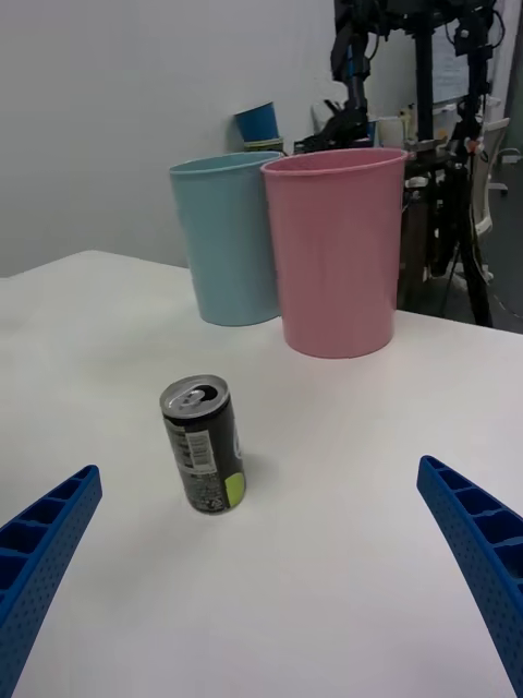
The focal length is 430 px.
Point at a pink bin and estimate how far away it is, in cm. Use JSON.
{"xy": [335, 251], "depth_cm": 46.1}
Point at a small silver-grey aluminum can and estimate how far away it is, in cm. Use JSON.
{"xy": [205, 443], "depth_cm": 31.1}
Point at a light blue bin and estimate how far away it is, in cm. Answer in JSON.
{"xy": [228, 237], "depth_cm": 57.0}
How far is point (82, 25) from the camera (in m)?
1.434
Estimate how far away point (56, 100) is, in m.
1.426
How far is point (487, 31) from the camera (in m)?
0.834
